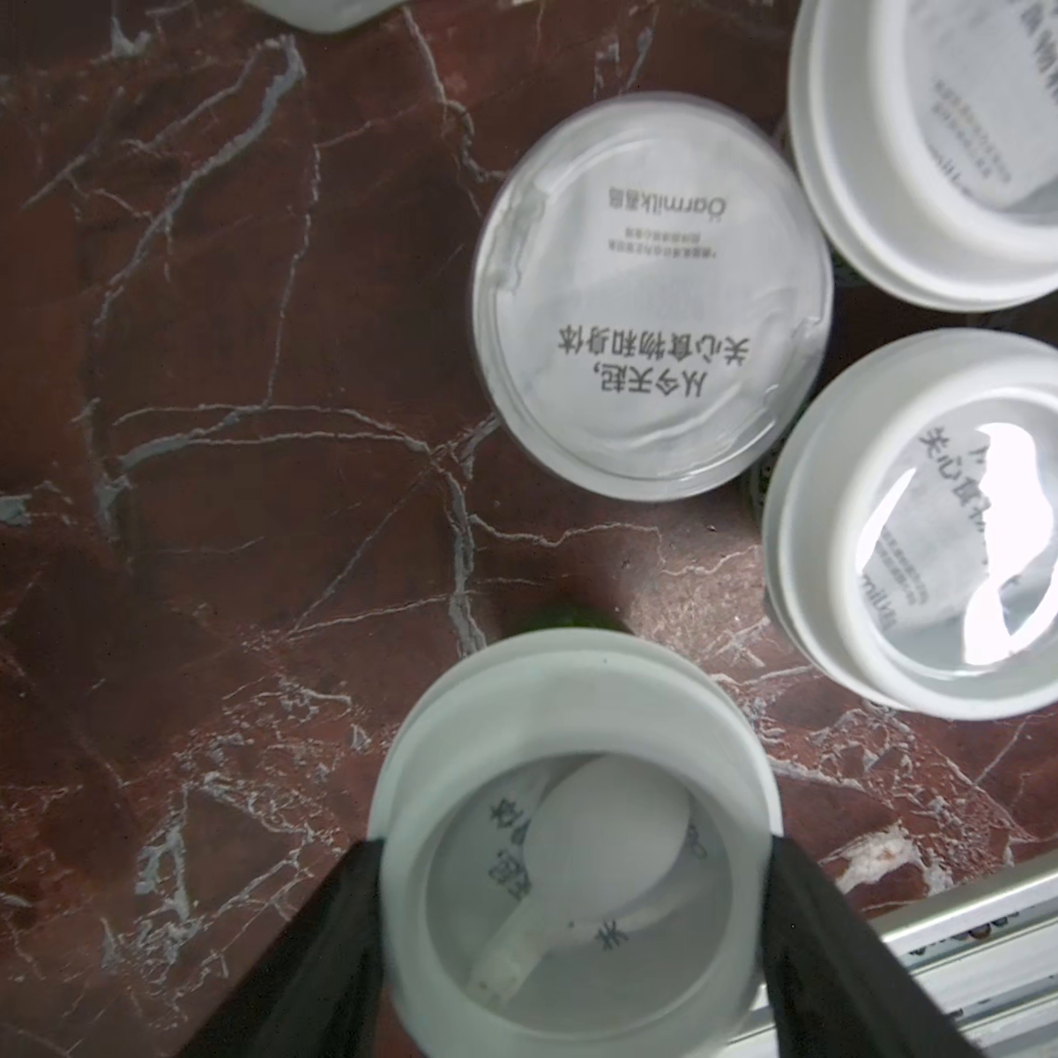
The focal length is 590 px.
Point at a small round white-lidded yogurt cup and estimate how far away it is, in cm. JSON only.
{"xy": [651, 270], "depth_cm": 11.9}
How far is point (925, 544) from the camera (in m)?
0.118
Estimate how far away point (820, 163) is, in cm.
10.4
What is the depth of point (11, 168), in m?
0.163
